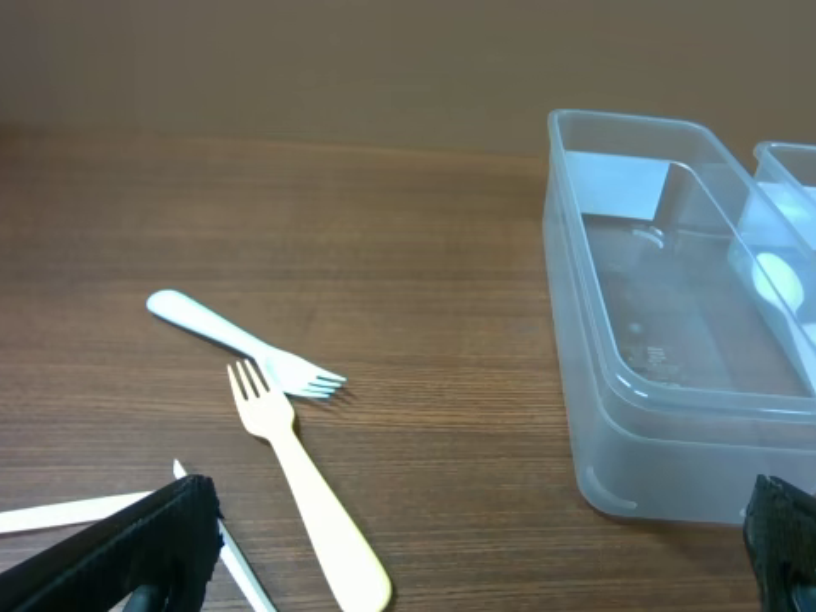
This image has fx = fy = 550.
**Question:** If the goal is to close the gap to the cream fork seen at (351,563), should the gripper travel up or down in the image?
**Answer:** down

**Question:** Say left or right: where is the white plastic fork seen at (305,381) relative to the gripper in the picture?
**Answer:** left

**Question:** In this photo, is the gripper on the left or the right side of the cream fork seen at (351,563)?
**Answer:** right

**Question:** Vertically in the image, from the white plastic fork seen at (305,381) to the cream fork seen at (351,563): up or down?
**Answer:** down

